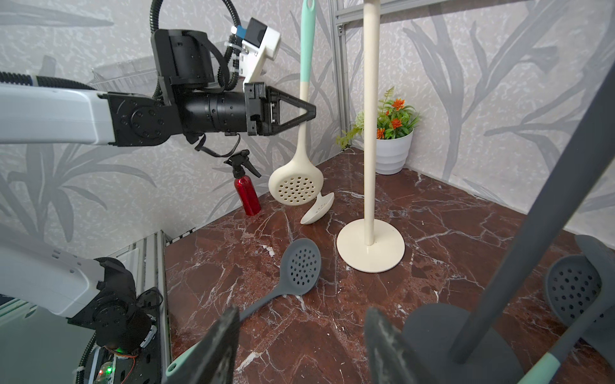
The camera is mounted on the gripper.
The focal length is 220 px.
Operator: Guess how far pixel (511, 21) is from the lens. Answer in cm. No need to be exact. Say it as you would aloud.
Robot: Thirty-eight centimetres
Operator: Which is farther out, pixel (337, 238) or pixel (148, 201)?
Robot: Pixel (148, 201)
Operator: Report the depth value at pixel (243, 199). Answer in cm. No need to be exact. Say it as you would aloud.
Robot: Sixty-one centimetres
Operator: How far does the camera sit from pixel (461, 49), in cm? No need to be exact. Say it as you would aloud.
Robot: Forty-six centimetres
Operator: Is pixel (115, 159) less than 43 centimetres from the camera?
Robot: No
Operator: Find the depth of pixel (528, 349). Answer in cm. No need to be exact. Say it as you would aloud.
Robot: Twenty-nine centimetres
